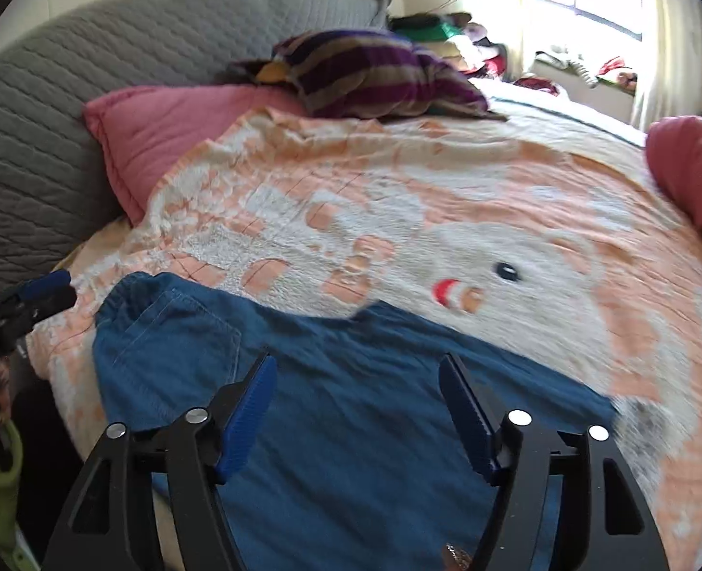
Q: Out of the point at column 269, row 525 and the point at column 301, row 102, which is closer in? Reply in plain English.
A: Pretty sure it's the point at column 269, row 525.
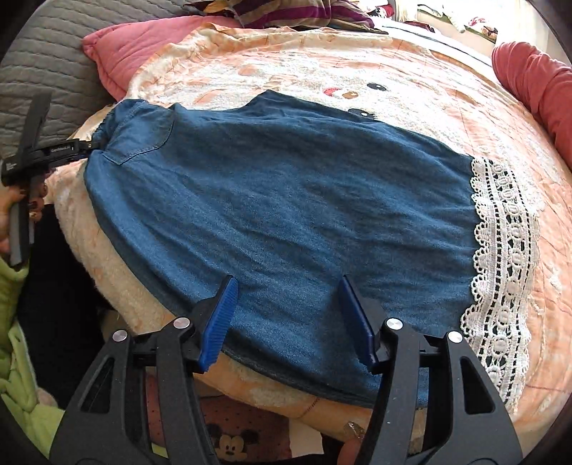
Q: Out of the point at column 472, row 272 and the point at column 231, row 44, which is closer in? Reply in plain English.
A: Pretty sure it's the point at column 472, row 272.
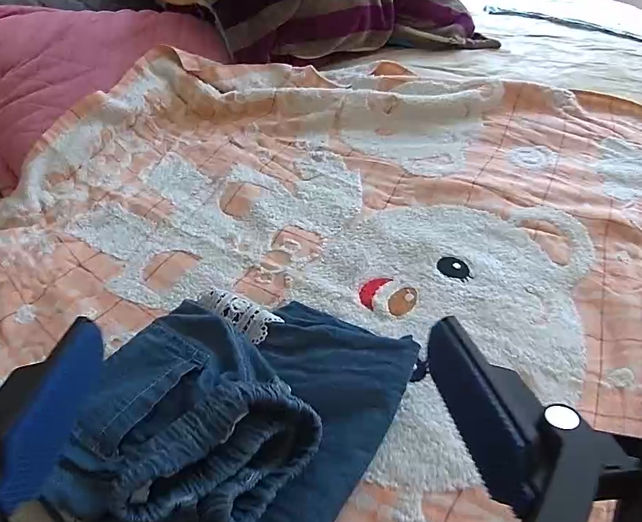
Q: Out of the point at column 417, row 38 and the point at column 146, row 295, which is closer in? Reply in plain English.
A: Pretty sure it's the point at column 146, row 295.
